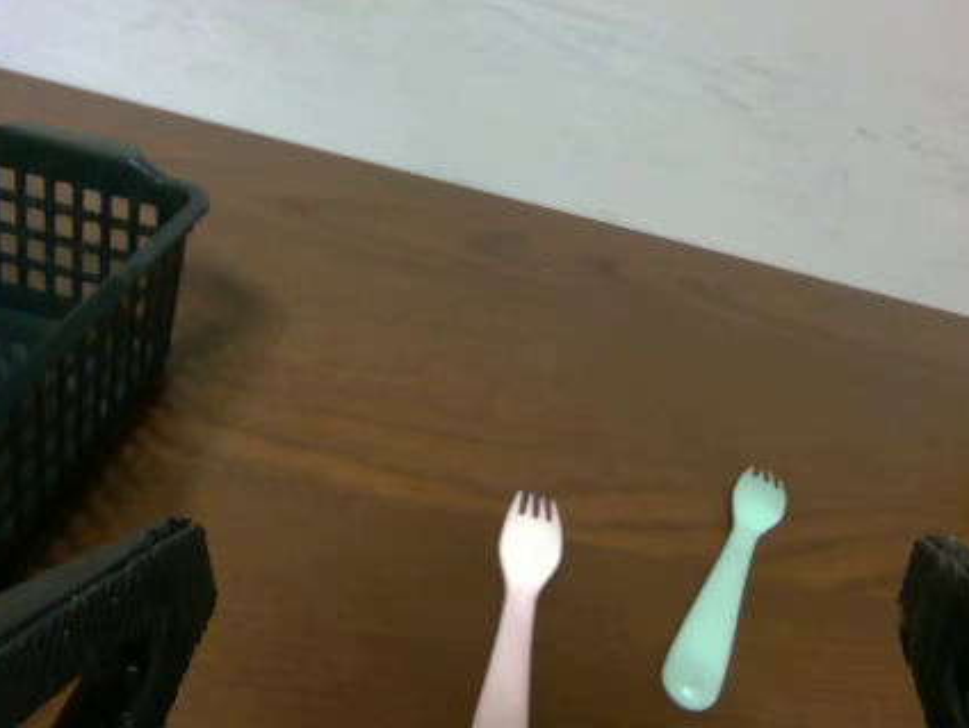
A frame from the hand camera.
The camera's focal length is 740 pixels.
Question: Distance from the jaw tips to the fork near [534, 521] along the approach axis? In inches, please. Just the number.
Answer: 7.1

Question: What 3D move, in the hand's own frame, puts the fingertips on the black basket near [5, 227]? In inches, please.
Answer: left: 9.6, then down: 1.1, then forward: 9.4

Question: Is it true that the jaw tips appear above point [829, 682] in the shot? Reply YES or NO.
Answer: YES

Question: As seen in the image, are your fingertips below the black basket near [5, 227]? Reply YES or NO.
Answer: YES

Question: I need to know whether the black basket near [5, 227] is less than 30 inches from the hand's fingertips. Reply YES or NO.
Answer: YES

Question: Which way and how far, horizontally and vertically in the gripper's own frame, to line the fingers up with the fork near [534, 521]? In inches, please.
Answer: left: 0.3, then down: 5.6

